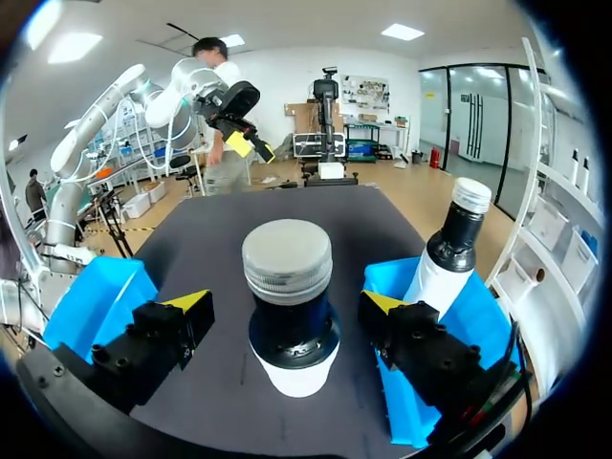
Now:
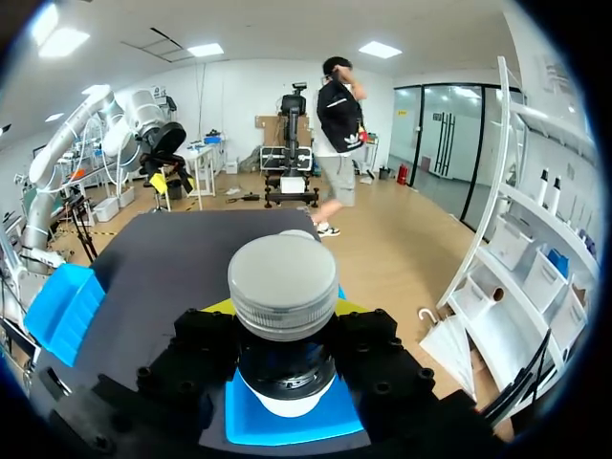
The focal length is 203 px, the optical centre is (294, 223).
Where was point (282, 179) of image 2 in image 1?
[320, 165]
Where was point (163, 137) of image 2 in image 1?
[235, 95]
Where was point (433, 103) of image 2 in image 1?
[459, 85]
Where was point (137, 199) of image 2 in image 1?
[169, 193]
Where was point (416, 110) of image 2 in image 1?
[443, 92]
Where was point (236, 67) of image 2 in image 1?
[259, 57]
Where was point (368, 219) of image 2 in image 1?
[408, 203]
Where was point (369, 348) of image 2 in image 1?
on the gripper
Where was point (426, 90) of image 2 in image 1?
[451, 71]
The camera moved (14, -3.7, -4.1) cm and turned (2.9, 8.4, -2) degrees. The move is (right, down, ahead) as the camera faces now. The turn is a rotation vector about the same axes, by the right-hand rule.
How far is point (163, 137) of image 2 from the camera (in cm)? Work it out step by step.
Same point in image 1: (235, 95)
Lens distortion: too large to triangulate
Depth by eye: about 34.1 cm
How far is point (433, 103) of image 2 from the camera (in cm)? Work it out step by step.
Same point in image 1: (459, 85)
Lens distortion: too large to triangulate
Depth by eye: about 262.1 cm
